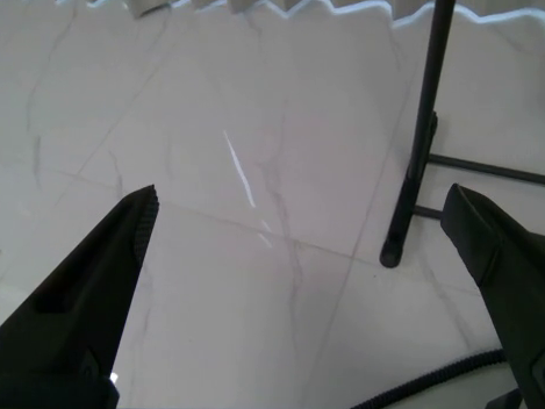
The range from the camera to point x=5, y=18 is 153.2 cm.
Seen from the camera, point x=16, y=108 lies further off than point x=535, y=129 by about 38.0 cm.
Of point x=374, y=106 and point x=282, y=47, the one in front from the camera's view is point x=374, y=106.
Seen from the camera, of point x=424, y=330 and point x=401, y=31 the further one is point x=401, y=31.
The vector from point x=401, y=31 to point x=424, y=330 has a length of 82.8 cm.
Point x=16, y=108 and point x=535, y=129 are 149.1 cm apart.
